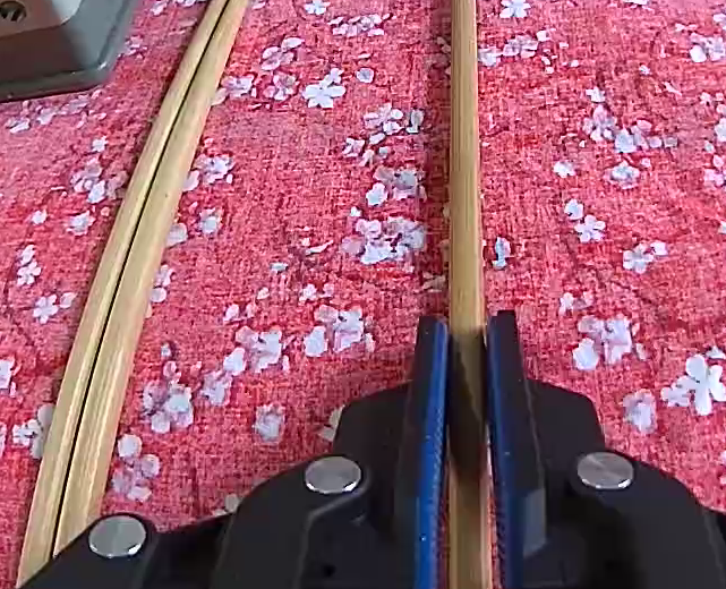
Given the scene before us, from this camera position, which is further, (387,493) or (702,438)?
(702,438)

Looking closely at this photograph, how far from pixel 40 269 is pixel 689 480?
15.0 cm

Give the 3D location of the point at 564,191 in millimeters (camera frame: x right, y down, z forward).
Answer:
(45, -22, 150)

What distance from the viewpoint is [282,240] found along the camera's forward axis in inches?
6.10

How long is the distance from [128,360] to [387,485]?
0.082 metres

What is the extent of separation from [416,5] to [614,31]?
58 millimetres

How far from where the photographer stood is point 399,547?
0.070 m

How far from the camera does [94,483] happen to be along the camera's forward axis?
0.128 m

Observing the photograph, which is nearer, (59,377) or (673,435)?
(673,435)

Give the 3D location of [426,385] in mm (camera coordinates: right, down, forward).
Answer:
(9, 13, 97)

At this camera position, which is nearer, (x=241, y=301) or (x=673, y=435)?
(x=673, y=435)

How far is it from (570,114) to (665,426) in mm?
81

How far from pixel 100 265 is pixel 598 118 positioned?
124 millimetres

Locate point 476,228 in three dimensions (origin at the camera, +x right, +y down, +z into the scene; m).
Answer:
(0.023, -0.014, 0.142)

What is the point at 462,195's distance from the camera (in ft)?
0.482

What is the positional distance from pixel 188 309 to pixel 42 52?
0.103 meters

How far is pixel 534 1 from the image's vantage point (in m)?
0.185

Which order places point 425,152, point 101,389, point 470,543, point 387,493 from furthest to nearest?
point 425,152 → point 101,389 → point 470,543 → point 387,493

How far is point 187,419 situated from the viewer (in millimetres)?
136

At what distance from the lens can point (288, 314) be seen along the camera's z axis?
145mm

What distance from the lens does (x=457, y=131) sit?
0.515 feet

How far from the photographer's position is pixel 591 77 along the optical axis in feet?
0.545

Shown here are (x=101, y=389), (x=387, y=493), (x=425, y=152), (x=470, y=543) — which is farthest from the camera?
(x=425, y=152)
